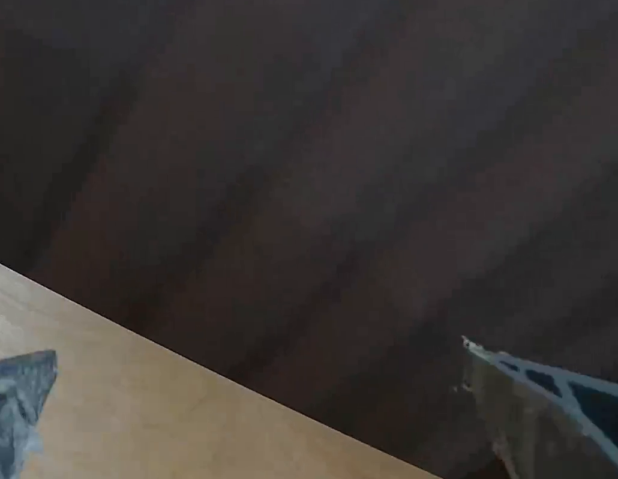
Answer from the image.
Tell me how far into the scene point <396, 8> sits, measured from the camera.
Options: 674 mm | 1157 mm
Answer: 674 mm
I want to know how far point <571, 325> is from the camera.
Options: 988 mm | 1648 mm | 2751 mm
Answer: 988 mm
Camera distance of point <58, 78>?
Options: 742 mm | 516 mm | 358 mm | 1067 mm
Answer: 742 mm
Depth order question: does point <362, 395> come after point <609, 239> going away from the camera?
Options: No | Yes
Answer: Yes
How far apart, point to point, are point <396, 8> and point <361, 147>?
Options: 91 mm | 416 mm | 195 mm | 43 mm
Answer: 195 mm
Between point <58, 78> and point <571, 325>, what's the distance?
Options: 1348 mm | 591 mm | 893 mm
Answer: 893 mm
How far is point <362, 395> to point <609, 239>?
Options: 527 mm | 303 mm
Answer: 527 mm
